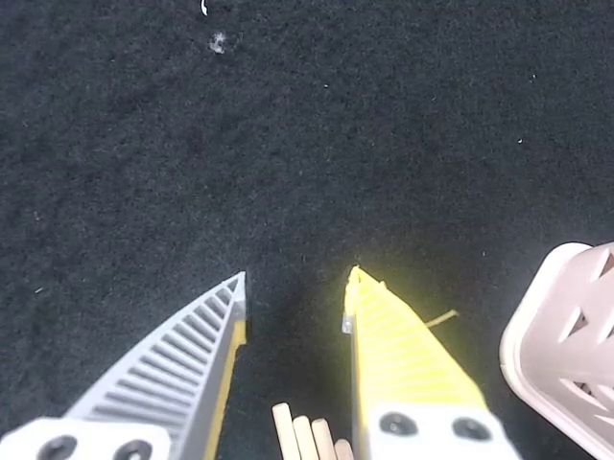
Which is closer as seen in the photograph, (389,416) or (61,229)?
(389,416)

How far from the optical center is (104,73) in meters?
0.176

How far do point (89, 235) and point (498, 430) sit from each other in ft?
0.466

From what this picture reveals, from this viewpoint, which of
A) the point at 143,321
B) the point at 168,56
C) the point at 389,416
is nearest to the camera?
the point at 389,416

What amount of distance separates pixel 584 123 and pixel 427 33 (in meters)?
0.085

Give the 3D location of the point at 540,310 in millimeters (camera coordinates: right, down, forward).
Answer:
(93, 33, 167)

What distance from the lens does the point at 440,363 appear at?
0.303ft

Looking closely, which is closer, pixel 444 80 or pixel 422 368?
pixel 422 368

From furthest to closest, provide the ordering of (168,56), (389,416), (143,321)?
1. (168,56)
2. (143,321)
3. (389,416)

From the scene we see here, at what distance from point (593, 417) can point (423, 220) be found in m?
0.087

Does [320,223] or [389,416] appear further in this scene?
[320,223]

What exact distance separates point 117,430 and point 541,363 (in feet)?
0.458

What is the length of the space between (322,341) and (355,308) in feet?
0.167

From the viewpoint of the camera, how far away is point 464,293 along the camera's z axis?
0.574ft

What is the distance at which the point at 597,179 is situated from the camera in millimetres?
198

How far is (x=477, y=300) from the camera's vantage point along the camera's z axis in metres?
0.175

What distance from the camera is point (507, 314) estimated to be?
17.6cm

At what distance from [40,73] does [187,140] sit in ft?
0.207

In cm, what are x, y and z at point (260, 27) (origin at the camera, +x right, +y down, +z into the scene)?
(-1.6, -8.7, 19.3)

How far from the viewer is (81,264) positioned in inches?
6.16

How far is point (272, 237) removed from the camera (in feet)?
0.556

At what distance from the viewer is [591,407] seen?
0.453ft

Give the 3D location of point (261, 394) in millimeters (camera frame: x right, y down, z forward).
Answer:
(-12, 60, 155)
